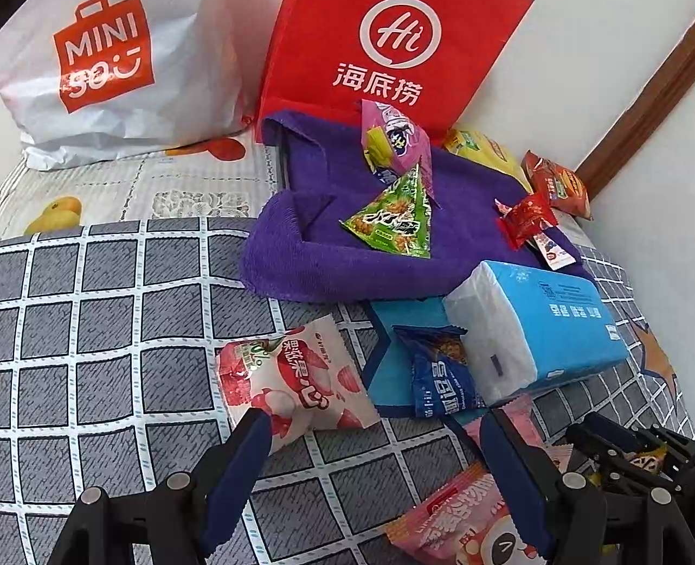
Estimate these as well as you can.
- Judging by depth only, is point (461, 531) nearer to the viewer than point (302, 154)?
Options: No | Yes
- Yes
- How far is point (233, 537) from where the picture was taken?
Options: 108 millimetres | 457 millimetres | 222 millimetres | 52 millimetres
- 108 millimetres
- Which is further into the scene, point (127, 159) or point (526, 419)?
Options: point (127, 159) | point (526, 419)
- point (127, 159)
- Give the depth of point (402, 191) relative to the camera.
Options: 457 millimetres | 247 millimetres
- 247 millimetres
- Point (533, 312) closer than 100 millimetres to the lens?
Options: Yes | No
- No
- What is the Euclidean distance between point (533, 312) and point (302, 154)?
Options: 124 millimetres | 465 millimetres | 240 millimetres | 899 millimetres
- 240 millimetres
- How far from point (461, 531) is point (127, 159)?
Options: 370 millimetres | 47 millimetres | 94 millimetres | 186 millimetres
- 370 millimetres
